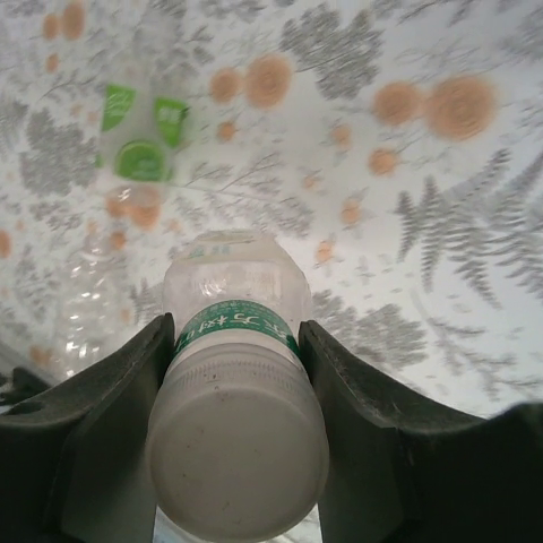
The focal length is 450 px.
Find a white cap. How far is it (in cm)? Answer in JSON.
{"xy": [238, 441], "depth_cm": 9.5}
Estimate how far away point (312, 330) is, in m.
0.129
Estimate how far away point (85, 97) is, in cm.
47.8
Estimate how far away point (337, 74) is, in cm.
32.2
